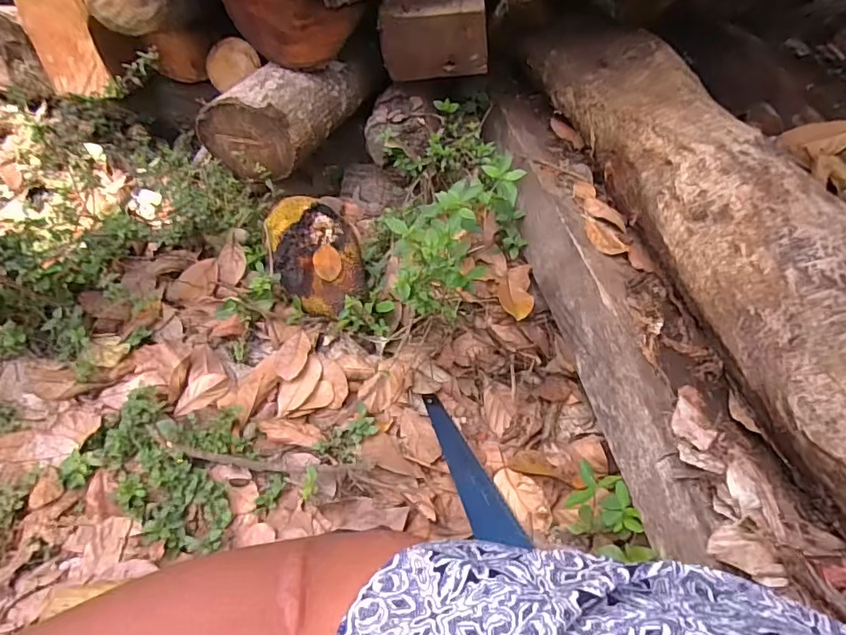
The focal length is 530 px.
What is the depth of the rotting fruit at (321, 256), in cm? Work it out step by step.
Opposite edges: (315, 198), (315, 315)
Real span: about 23.8 cm
Span in the image = 315 - 198 = 117 px
Distance = focal length * real span / span in the image = 530 * 23.8 / 117 = 107.8 cm
